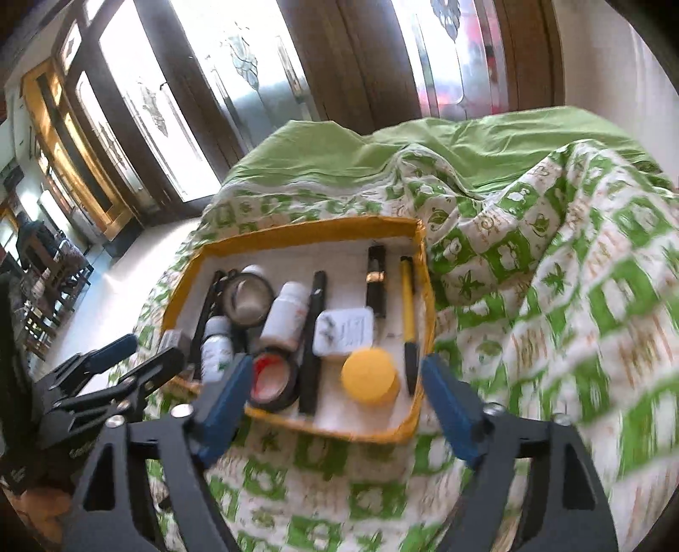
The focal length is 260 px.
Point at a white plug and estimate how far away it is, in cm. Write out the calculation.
Pixel: (344, 331)
Edges: (314, 334), (373, 330)
Size in pixels = √((373 - 314)² + (334 - 330)²) = 59 px
Real size ≈ 5.0 cm
Distance from the camera = focal length × real size / size in pixels = 260 × 5.0 / 59 = 22.0 cm
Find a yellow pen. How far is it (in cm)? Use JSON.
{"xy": [408, 306], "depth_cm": 22.3}
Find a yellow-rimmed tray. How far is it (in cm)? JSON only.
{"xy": [296, 232], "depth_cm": 28.1}
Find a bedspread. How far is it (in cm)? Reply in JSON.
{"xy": [552, 297], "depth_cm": 15.2}
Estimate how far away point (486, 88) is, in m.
0.63
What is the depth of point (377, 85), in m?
0.76
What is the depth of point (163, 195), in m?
1.68
